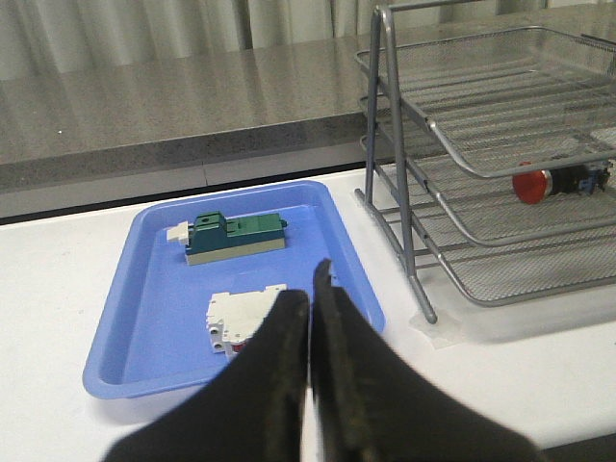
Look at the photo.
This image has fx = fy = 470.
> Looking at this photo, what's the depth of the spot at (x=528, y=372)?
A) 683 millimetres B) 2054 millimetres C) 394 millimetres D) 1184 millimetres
C
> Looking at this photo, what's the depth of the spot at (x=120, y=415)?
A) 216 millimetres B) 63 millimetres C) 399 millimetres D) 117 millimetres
C
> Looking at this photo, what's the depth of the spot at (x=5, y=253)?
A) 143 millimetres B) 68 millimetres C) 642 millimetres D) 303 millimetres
C
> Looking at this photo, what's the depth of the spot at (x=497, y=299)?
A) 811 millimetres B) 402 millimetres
B
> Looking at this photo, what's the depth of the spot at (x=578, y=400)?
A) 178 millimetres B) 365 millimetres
B
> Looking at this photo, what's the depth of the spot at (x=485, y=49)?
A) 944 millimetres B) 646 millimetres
B
